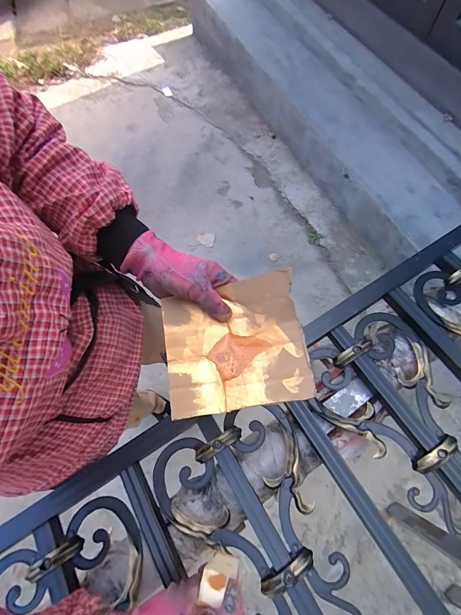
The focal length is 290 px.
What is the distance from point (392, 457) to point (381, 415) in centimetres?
75.4

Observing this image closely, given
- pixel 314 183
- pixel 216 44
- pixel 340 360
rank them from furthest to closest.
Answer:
1. pixel 216 44
2. pixel 314 183
3. pixel 340 360

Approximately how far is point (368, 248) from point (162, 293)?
129.0 centimetres

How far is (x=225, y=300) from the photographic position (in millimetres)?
343

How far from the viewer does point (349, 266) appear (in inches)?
55.18

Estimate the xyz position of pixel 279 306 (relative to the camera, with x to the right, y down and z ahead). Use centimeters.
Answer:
(5.6, -0.1, 33.2)

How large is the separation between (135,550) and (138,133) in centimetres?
190.2

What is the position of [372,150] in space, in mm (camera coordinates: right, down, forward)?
(634, -701, 1300)

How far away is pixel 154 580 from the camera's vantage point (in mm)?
394

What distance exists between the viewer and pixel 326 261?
1406mm

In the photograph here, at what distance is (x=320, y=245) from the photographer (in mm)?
1417

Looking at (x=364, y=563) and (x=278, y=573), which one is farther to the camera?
(x=364, y=563)

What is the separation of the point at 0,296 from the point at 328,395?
1.528 feet

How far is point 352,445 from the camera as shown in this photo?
0.47 metres

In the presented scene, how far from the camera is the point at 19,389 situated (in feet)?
0.72

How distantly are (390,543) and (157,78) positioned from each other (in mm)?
2335

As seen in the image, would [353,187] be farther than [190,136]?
No

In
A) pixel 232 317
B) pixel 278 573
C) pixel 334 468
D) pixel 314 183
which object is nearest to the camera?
pixel 232 317

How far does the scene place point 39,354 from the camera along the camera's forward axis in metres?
0.23

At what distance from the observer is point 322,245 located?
141.5 cm

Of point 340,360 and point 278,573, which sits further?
point 340,360

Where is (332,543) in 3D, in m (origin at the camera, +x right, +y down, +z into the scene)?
(0.344, 0.800, 0.987)

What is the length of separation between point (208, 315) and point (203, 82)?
1.99 metres
